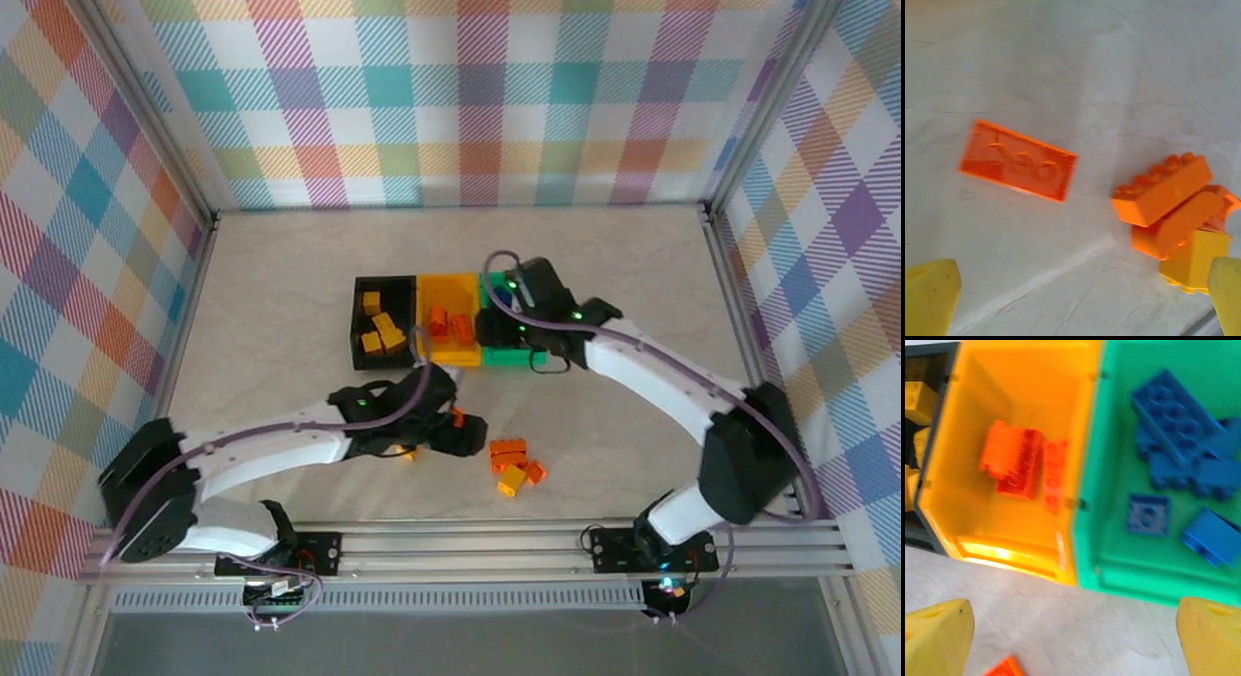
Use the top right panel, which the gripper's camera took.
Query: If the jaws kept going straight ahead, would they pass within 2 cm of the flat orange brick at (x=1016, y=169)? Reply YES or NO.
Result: NO
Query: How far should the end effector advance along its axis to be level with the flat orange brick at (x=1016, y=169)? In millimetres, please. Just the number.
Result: 77
